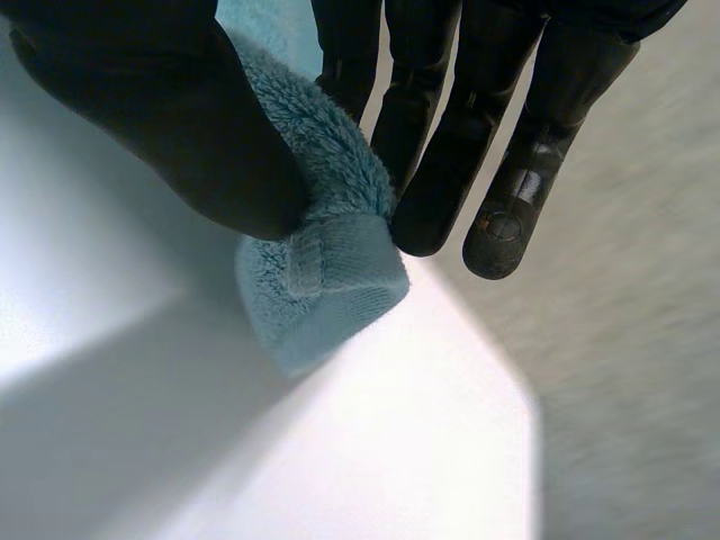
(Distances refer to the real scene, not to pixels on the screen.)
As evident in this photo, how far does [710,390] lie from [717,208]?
23.6 centimetres

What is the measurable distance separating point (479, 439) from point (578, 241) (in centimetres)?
28.7

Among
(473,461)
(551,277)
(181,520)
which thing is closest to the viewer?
(181,520)

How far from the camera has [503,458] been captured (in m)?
0.471

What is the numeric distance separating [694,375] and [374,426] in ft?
1.552

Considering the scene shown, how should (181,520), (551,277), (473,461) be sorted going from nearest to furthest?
(181,520), (473,461), (551,277)

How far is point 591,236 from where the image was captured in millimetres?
561

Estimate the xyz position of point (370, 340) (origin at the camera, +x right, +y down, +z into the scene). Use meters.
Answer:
(0.014, 0.070, 0.422)

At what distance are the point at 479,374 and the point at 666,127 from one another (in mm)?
357

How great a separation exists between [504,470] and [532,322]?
0.229 metres

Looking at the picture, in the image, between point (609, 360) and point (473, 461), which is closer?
point (473, 461)

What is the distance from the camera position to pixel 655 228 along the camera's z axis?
1.747 ft

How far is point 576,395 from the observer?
625 mm

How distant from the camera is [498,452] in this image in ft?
1.537

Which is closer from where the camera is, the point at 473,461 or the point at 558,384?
the point at 473,461

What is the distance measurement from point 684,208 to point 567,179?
0.133 m

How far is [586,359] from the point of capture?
60.7 centimetres

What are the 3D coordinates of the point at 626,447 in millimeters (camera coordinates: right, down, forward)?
(381, 255, 619)

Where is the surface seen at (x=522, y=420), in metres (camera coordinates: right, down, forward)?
(0.213, 0.197, 0.565)

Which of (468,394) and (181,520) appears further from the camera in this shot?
(468,394)

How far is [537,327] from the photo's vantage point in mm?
619

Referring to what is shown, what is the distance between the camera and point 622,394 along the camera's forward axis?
1.973ft

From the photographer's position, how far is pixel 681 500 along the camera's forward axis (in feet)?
2.006
